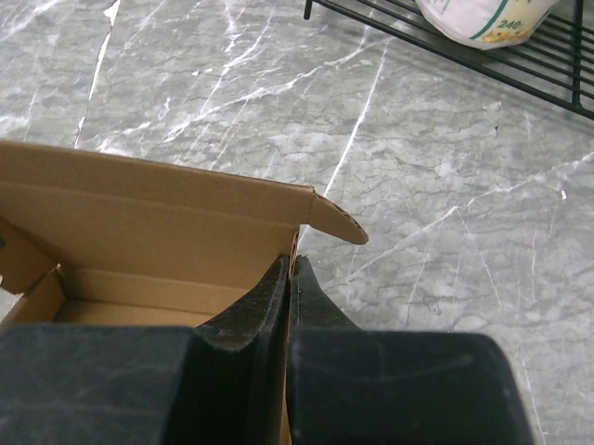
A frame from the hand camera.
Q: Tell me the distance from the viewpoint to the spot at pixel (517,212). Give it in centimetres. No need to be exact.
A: 25 centimetres
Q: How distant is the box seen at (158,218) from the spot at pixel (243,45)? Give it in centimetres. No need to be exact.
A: 20 centimetres
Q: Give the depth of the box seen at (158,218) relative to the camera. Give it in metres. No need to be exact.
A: 0.14 metres
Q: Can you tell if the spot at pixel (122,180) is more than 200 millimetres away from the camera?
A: No
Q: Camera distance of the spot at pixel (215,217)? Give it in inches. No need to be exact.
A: 5 inches
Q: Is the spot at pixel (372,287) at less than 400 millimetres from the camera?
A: Yes
